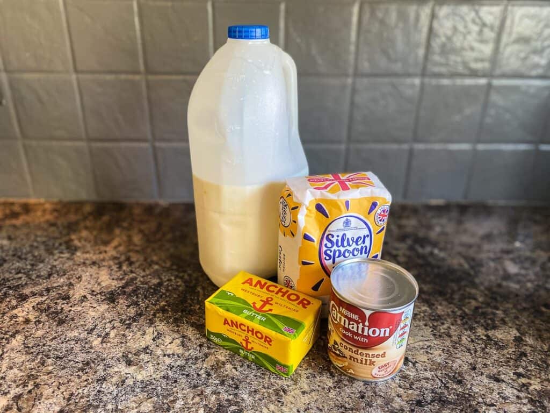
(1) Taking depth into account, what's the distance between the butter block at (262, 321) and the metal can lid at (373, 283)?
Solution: 102 mm
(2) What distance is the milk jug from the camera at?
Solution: 630 mm
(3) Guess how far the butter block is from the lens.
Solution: 589 mm
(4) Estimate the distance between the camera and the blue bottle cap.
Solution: 617 mm
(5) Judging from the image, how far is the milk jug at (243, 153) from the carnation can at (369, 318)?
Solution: 191 mm
